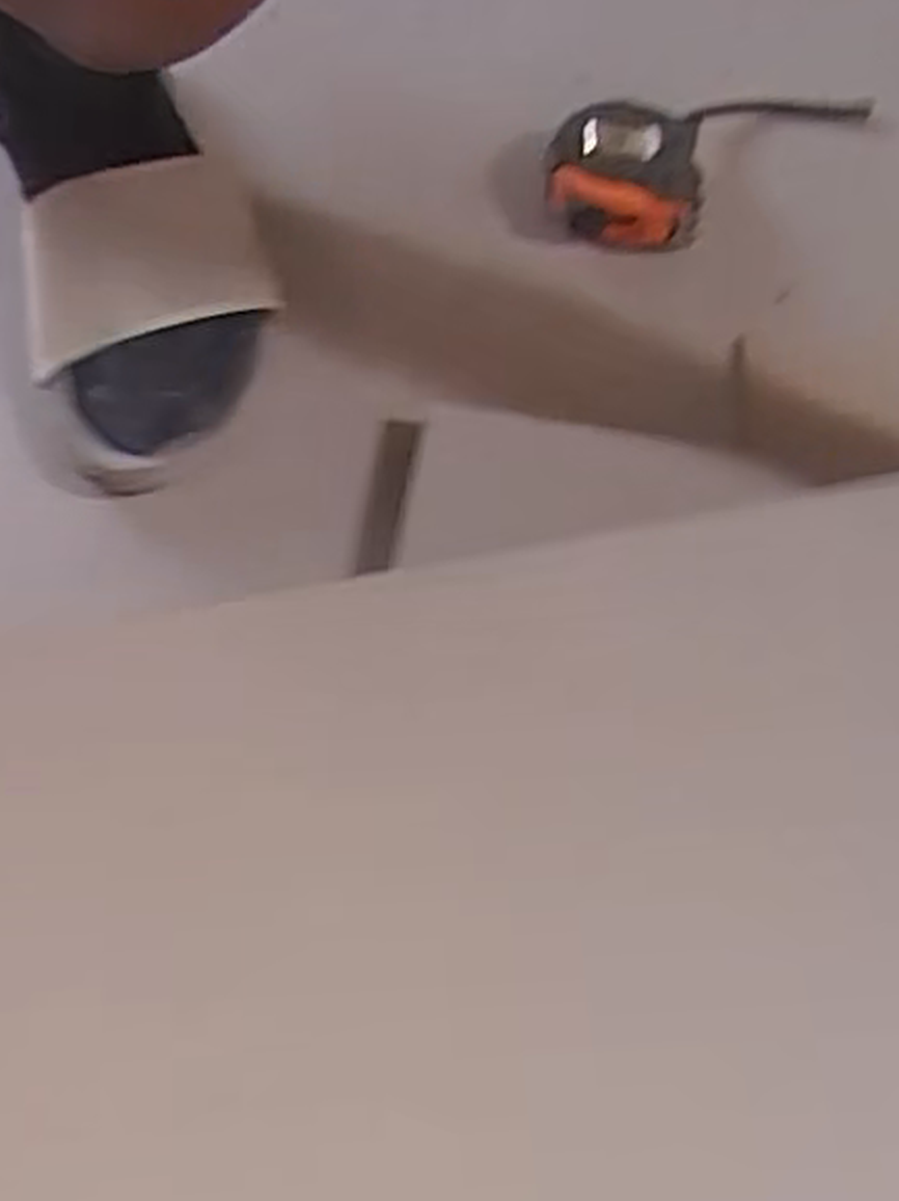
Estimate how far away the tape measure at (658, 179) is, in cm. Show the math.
Opposite edges: (561, 122), (868, 120)
True span ≈ 14.7 cm
Span in the image = sqrt((868 - 561)^2 + (122 - 120)^2) = 307 px
Focal length ≈ 1230 px
Depth = focal length * true span / span in the image = 1230 * 14.7 / 307 = 58.9 cm
